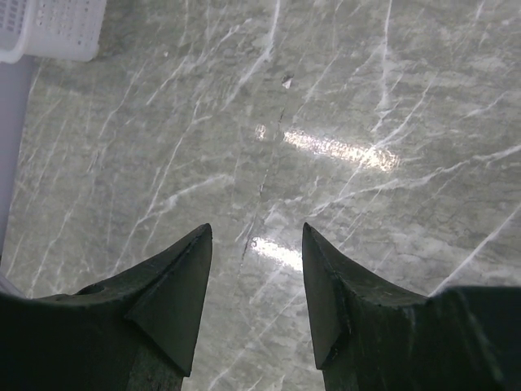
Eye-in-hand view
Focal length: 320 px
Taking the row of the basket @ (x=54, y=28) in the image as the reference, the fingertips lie below it.
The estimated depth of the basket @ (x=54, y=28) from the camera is 38 centimeters.
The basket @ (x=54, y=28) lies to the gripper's left.
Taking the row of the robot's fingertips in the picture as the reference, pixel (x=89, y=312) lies below it.
